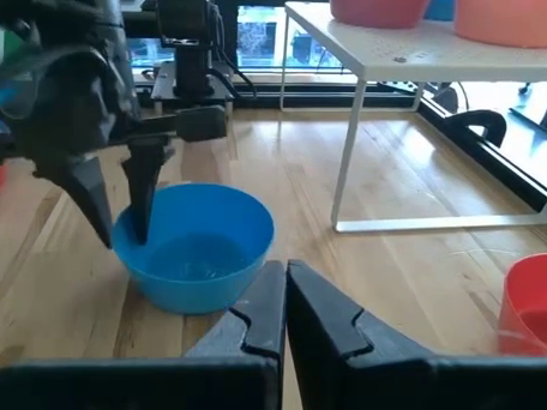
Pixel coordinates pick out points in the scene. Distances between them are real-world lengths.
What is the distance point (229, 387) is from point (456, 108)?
2.163 feet

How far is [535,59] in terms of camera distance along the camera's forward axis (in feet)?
1.06

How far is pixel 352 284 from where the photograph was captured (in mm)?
312

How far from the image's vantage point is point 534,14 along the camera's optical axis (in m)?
0.33

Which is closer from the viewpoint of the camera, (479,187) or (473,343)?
(473,343)

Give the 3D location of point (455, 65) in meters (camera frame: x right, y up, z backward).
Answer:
(0.133, 0.103, -0.296)

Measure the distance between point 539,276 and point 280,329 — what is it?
29.2 cm

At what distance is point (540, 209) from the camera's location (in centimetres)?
41.8

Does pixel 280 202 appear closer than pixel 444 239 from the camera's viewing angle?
No

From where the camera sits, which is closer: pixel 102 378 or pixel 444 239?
pixel 102 378

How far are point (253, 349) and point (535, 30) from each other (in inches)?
15.57

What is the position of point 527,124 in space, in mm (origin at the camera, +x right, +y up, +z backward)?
(1769, 566, -2833)

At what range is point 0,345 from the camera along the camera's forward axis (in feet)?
0.79

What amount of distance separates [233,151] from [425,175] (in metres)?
0.23

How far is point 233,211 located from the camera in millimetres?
313

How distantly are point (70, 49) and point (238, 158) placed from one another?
0.28 m

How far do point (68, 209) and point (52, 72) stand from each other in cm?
20.9

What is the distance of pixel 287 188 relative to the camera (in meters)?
0.43

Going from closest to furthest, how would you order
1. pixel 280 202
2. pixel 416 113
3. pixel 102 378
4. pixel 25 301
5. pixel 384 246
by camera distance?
pixel 102 378 → pixel 25 301 → pixel 384 246 → pixel 280 202 → pixel 416 113

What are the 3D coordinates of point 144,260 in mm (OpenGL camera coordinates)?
(-100, -43, -297)

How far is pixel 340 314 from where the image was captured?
7.4 centimetres

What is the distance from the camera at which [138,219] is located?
286 mm

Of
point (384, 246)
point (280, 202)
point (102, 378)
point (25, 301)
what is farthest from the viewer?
point (280, 202)
